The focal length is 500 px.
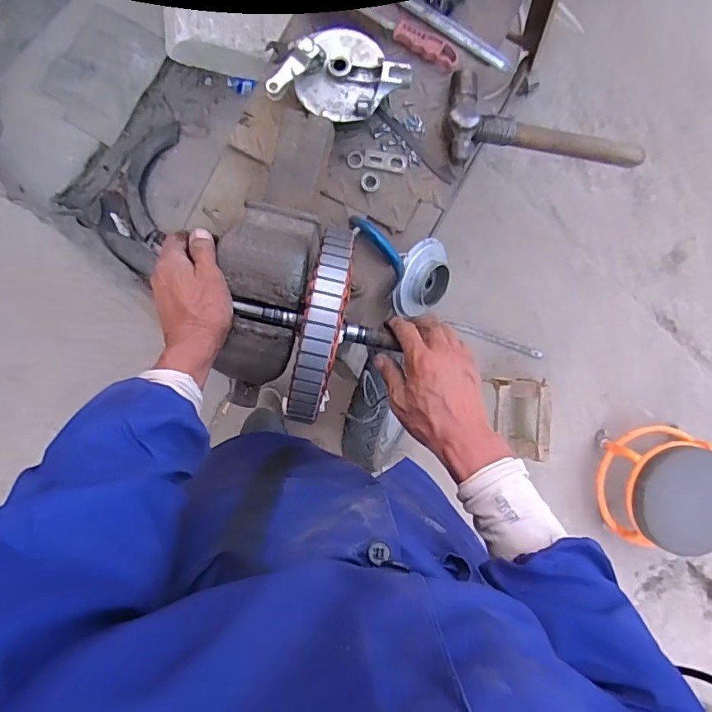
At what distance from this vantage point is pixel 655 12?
1609 millimetres

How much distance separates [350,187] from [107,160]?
0.971 m

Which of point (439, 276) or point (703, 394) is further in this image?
point (703, 394)

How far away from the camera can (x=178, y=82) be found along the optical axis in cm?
139.5

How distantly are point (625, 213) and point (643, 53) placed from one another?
559 mm

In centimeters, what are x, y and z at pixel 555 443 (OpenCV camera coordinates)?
(58.7, 25.9, 148.3)

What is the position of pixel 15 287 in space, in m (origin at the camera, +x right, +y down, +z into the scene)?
(-0.885, -0.177, 1.308)

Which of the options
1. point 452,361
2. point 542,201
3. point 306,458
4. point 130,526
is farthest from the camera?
point 542,201

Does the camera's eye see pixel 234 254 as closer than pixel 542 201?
Yes

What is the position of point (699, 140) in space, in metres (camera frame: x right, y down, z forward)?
(1.144, -0.720, 1.679)

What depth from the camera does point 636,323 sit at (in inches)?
60.65

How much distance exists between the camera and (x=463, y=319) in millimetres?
1525

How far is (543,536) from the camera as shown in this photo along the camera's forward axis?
15.93 inches

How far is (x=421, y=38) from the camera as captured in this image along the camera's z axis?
0.707 metres

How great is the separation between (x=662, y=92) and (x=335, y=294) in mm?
1787

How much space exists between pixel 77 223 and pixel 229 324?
3.516ft

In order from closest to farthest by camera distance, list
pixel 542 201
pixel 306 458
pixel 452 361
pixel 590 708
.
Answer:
pixel 590 708 < pixel 452 361 < pixel 306 458 < pixel 542 201

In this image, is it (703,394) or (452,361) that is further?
(703,394)

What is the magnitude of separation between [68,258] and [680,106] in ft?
6.379

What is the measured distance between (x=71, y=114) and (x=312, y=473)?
1231mm

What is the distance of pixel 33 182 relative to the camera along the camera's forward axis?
1.260 metres

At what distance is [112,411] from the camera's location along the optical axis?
1.262 feet

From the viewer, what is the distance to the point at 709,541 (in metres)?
1.331
